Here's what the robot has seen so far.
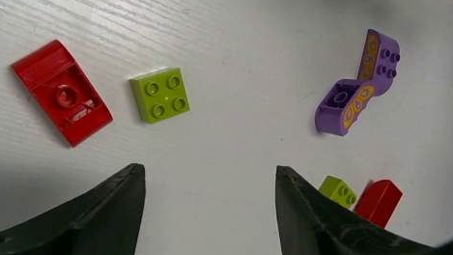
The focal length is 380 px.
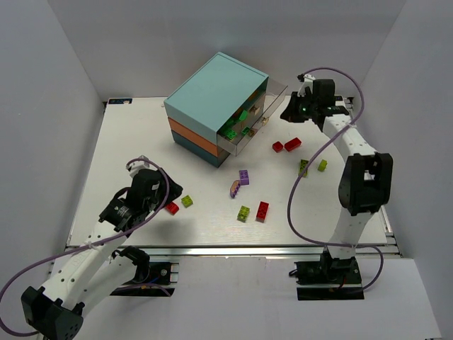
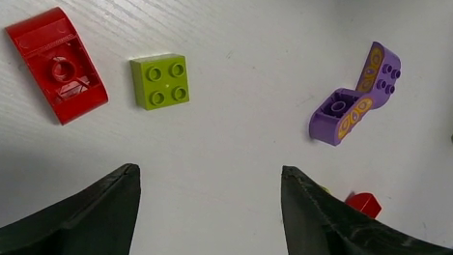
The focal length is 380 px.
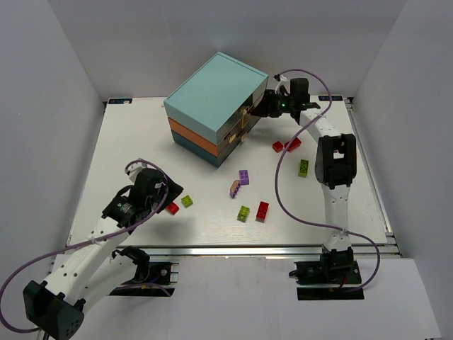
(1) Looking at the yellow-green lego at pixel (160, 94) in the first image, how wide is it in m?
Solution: Close to 0.035 meters.
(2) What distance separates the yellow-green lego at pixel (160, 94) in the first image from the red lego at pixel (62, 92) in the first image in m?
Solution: roughly 0.062 meters
